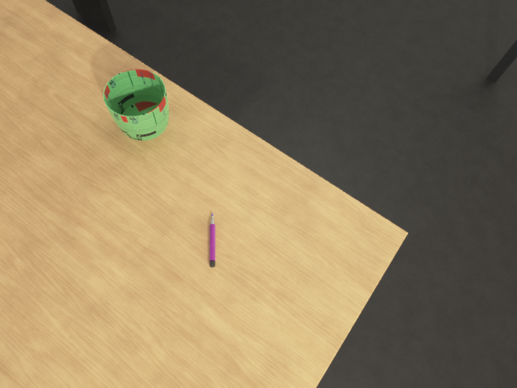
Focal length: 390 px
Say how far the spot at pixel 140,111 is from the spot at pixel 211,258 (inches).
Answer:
12.4
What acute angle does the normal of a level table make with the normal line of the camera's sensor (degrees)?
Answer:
27
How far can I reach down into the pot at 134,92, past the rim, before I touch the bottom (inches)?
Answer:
2.9
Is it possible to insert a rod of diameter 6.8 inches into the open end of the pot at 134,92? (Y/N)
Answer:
N
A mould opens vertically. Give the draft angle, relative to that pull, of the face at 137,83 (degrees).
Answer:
3
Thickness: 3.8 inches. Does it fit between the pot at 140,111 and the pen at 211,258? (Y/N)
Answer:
Y
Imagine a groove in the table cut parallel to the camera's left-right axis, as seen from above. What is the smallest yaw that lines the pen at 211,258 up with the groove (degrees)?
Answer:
87
